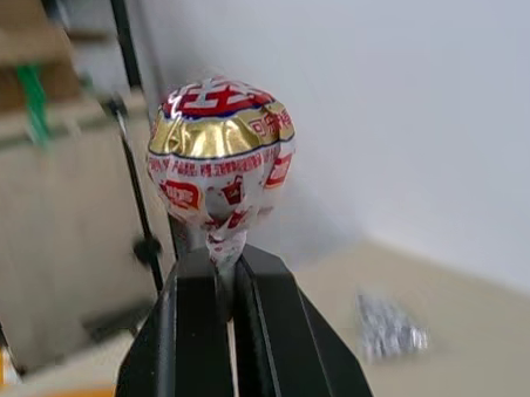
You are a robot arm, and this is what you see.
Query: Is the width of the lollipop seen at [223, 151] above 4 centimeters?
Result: Nope
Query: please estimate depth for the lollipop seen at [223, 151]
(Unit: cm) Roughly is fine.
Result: 7 centimeters
